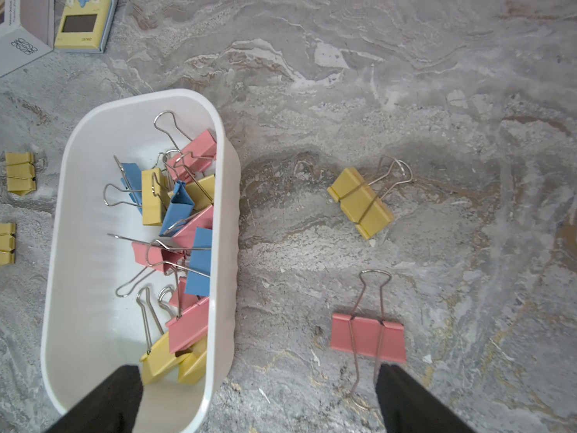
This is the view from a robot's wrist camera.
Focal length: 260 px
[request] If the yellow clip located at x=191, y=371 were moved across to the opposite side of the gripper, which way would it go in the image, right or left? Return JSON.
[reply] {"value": "right"}
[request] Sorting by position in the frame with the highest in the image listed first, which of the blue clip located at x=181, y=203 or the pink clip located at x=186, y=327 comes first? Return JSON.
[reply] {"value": "the blue clip"}
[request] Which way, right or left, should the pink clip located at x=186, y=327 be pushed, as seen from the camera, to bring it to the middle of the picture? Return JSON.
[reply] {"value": "right"}
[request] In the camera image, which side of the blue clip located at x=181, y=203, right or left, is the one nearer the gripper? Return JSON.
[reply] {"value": "right"}
